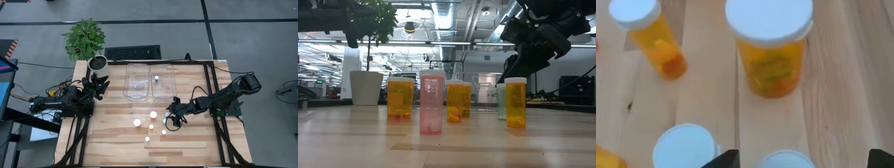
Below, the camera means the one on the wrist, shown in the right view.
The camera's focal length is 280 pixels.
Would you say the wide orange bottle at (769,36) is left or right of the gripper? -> Left.
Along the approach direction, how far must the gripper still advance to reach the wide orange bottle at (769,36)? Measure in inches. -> Still 1.7 inches.
